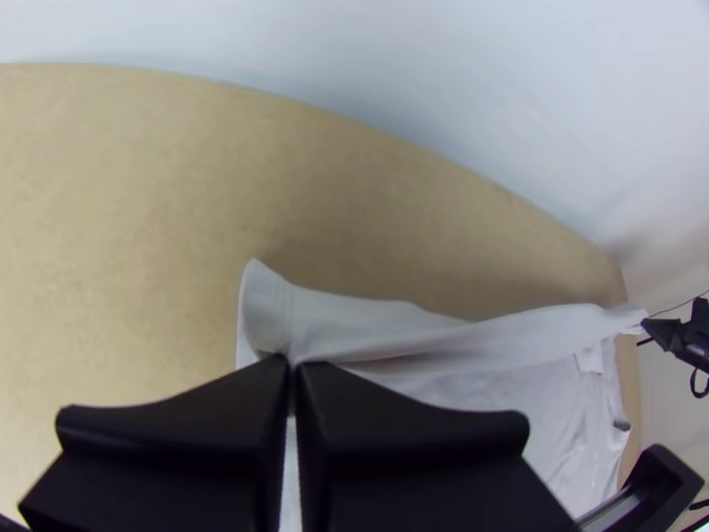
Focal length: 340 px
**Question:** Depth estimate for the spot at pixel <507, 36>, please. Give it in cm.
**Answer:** 23.8

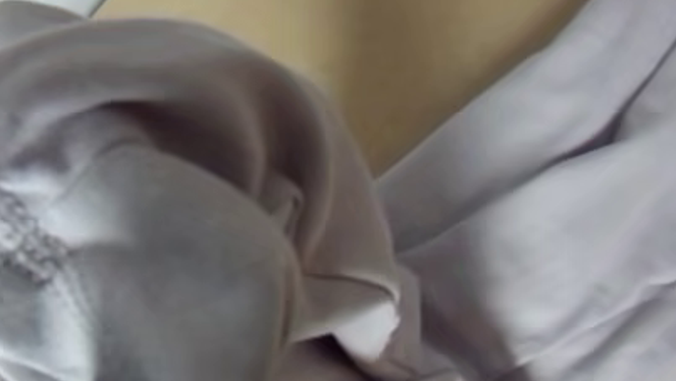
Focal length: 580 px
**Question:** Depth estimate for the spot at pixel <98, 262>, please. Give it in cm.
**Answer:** 8.3

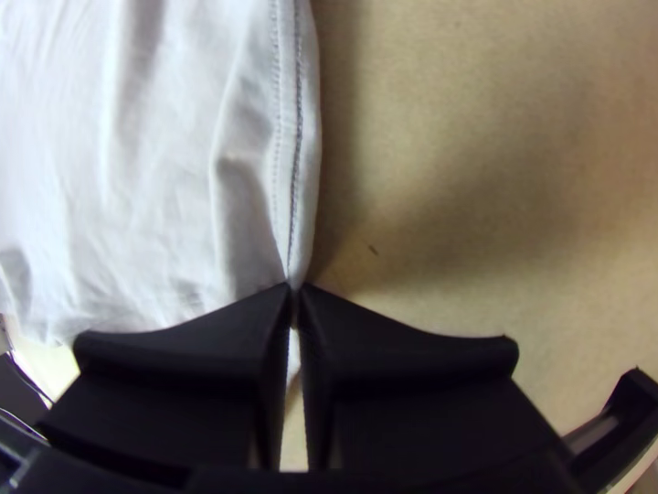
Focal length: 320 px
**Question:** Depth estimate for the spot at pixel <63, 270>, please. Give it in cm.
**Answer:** 15.8

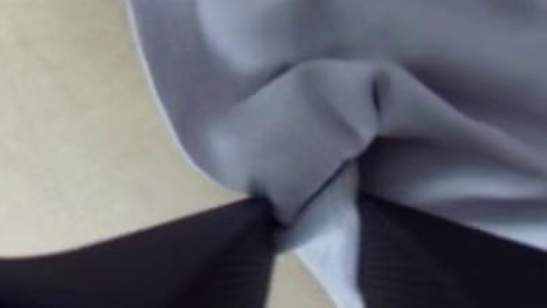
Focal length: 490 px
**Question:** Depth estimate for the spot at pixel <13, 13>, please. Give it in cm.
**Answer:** 12.1

